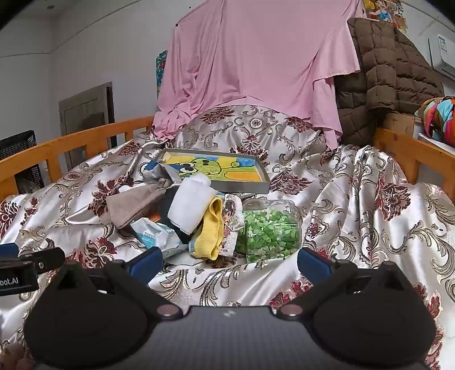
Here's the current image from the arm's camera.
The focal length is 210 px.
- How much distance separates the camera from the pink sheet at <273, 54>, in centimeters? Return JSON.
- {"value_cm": 98.5}
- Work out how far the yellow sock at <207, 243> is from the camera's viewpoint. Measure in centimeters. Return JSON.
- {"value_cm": 31.7}
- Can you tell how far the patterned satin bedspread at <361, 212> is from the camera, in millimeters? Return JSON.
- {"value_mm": 339}
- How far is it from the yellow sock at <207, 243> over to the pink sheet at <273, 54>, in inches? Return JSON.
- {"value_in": 45.2}
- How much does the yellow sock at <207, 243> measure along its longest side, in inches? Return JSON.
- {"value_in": 3.7}
